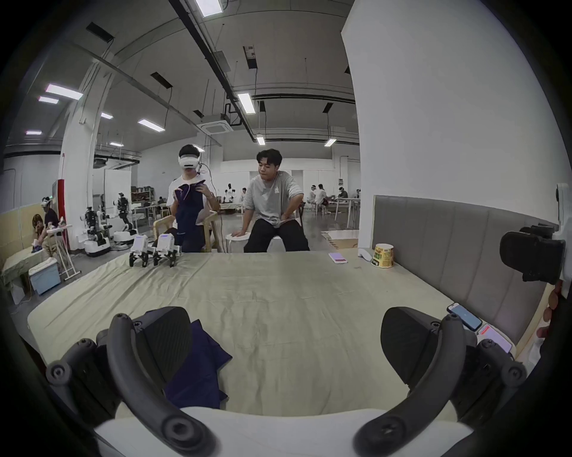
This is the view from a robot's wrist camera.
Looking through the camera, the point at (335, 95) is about 405 cm away.
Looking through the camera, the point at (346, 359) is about 31 cm away.
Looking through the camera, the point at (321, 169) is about 738 cm away.
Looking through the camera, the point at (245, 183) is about 772 cm away.
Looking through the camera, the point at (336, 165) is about 736 cm away.
